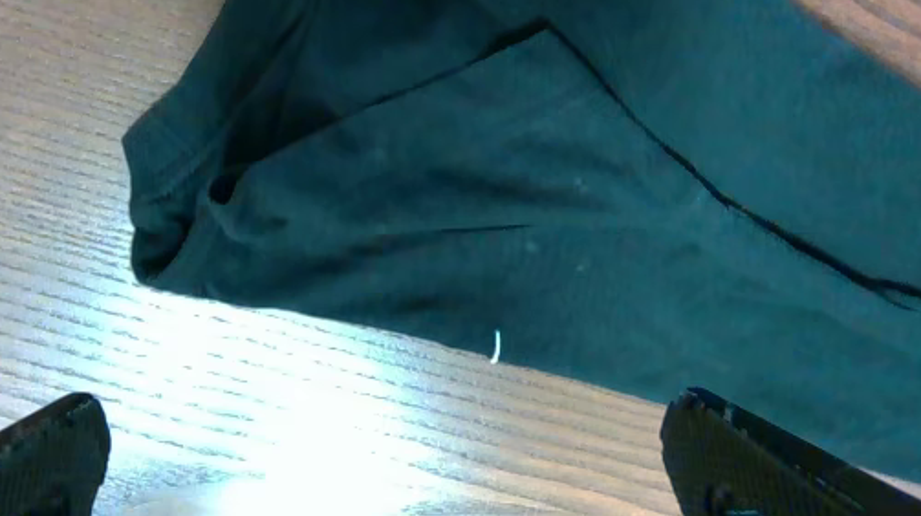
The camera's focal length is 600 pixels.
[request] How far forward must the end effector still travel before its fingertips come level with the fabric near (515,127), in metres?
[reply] roughly 0.127 metres
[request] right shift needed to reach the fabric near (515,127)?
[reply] yes
